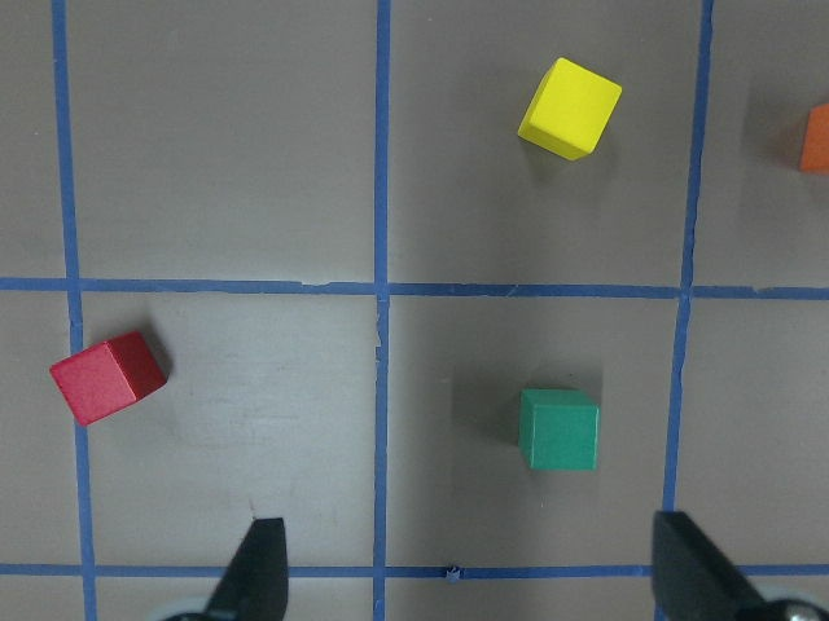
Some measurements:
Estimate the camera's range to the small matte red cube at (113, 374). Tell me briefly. Looks like 16.8 inches.
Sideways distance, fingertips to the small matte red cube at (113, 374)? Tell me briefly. Should be 9.1 inches to the left.
